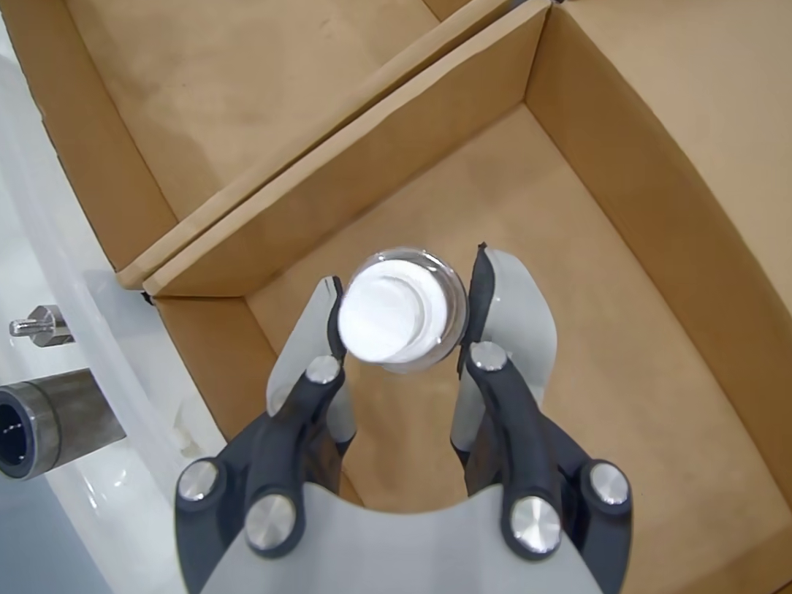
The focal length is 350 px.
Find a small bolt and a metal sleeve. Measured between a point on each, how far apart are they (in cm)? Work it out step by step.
Small bolt: at (38, 324), depth: about 18.5 cm
Metal sleeve: at (42, 417), depth: about 16.4 cm
Offset across the image: about 5.1 cm
Depth offset = 18.5 - 16.4 = 2.1 cm
Total distance = sqrt(offset across the image^2 + depth offset^2) = sqrt(5.1^2 + 2.1^2) = 5.5 cm
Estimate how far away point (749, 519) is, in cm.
16.9
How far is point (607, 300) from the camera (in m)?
0.182
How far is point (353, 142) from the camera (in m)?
0.139
